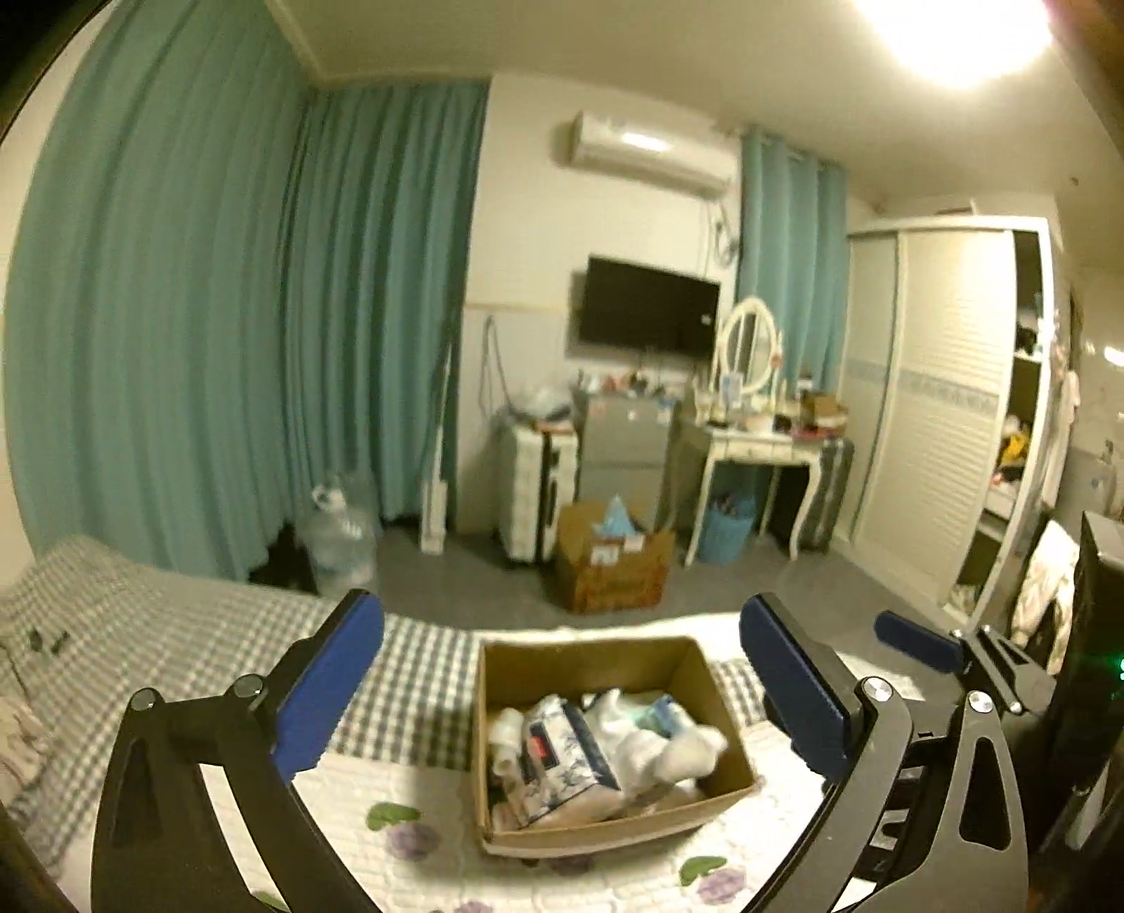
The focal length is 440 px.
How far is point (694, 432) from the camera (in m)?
2.042
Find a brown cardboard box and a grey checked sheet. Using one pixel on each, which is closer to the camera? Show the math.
Brown cardboard box: pixel (603, 575), depth: about 161.1 cm
Grey checked sheet: pixel (201, 635), depth: about 38.9 cm
Comparison: 38.9 < 161.1
Closer to the camera: grey checked sheet
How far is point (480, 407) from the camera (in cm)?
206.5
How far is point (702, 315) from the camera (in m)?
2.048
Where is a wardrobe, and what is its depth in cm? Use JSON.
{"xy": [919, 467], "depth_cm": 169.1}
